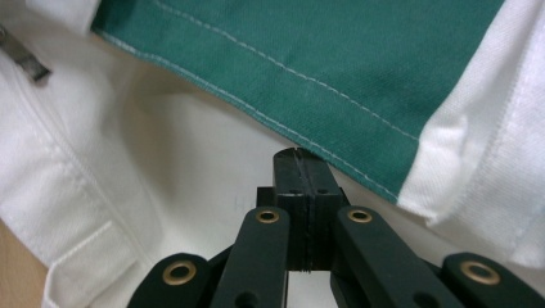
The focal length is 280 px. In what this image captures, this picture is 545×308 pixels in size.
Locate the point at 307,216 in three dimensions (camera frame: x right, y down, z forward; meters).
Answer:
(0.010, 0.018, 0.078)

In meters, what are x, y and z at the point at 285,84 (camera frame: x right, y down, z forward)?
(0.006, -0.031, 0.124)

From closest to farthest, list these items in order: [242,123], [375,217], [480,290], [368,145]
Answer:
1. [480,290]
2. [375,217]
3. [368,145]
4. [242,123]

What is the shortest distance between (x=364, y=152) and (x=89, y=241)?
14.2 cm

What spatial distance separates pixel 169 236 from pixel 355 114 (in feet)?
0.45

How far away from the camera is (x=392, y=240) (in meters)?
0.06

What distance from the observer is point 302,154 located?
4.55 inches

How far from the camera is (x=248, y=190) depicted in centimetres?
17.0

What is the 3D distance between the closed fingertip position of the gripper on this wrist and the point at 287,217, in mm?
43

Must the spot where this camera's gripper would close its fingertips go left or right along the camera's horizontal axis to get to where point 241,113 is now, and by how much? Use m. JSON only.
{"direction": "left", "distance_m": 0.027}

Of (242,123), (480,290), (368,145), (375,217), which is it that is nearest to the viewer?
(480,290)

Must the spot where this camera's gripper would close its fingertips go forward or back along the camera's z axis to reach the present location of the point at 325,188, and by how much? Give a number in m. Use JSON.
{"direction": "back", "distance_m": 0.031}

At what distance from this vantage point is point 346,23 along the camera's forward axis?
0.391ft

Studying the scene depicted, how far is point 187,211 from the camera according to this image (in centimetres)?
17.9

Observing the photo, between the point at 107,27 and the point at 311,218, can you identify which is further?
the point at 107,27

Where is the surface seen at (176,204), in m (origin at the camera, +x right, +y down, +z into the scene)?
(-0.062, 0.033, 0.181)

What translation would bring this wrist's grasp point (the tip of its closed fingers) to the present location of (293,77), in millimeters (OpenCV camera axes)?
(1, -40, 11)

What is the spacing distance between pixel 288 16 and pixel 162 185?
0.13 meters

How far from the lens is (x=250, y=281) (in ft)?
0.16

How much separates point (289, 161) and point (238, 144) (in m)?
0.07

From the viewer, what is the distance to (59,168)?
0.431ft

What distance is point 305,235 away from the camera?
0.08 meters

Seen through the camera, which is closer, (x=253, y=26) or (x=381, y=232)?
(x=381, y=232)

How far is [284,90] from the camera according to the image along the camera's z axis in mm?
124

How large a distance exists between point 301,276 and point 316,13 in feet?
0.41

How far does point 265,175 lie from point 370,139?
0.235ft

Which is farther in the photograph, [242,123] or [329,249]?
[242,123]
